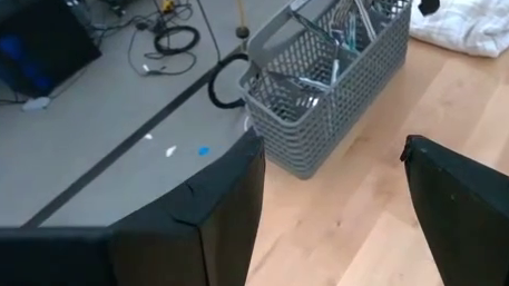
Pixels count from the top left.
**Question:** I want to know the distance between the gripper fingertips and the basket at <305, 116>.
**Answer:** 32.9 cm in a straight line.

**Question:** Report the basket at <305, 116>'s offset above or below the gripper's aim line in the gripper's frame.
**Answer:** Move the gripper 12.0 cm down.

